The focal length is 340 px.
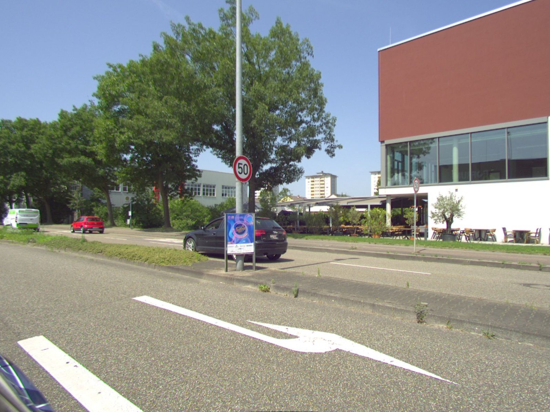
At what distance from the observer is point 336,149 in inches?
910

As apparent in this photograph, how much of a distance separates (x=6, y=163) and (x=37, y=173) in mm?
4020

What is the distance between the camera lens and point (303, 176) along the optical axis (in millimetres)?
25758

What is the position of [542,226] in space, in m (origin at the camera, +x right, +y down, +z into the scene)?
(15.50, 1.17, 19.28)

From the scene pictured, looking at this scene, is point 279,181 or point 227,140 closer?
point 227,140

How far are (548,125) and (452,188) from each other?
6149 millimetres

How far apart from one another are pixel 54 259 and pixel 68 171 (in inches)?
1152

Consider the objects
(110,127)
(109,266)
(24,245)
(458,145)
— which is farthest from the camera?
(110,127)

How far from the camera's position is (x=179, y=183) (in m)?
30.8

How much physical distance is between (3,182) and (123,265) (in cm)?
5331

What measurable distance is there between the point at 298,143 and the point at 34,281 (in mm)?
15154

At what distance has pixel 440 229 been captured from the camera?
75.5 ft

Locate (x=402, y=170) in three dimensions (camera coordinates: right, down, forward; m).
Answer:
(12.09, -3.28, 32.18)

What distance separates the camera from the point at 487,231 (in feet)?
69.3

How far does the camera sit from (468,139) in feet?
74.8

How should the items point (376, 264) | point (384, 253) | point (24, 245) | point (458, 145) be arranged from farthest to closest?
point (458, 145) → point (24, 245) → point (384, 253) → point (376, 264)

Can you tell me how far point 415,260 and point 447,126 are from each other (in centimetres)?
1397

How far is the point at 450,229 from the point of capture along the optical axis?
19244 millimetres

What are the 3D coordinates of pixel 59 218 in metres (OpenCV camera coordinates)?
(-37.00, 2.17, 60.27)

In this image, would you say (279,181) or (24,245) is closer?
(24,245)

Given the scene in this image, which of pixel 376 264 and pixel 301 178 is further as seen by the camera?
pixel 301 178

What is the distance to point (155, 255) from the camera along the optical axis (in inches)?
366

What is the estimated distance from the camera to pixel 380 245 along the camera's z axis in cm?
1679
